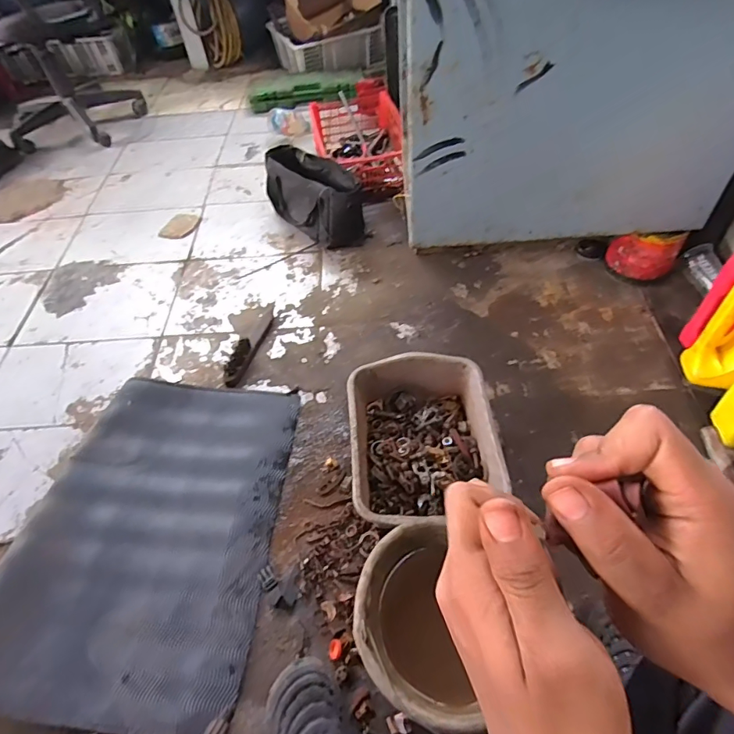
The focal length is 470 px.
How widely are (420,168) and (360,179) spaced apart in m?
0.615

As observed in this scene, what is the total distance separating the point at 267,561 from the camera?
84.6 cm

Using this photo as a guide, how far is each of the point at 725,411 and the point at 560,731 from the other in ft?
3.151

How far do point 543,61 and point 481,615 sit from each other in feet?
2.854

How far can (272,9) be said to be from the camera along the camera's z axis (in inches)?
76.80

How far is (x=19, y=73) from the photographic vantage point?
205.8 centimetres

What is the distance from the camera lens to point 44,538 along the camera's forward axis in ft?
2.884

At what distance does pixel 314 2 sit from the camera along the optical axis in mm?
2037

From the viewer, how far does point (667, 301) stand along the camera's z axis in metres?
1.169

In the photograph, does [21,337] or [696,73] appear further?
[21,337]

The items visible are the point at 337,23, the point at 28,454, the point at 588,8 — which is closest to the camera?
the point at 588,8

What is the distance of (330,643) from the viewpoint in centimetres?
75.6

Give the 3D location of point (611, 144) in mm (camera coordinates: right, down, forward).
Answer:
(476, -435, 923)

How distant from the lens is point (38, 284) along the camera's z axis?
1364mm

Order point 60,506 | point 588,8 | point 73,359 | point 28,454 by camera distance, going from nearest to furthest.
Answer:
point 588,8
point 60,506
point 28,454
point 73,359

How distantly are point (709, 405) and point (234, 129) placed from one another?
176.4 centimetres

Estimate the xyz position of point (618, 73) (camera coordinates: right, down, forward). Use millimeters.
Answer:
(441, -513, 829)

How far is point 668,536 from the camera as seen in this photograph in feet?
0.656

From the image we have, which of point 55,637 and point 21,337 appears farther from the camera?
point 21,337

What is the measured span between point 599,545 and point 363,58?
224.0cm

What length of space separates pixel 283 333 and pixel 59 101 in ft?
4.677

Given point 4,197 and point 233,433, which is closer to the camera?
point 233,433

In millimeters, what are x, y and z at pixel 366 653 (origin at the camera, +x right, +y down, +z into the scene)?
(0, 365, 605)
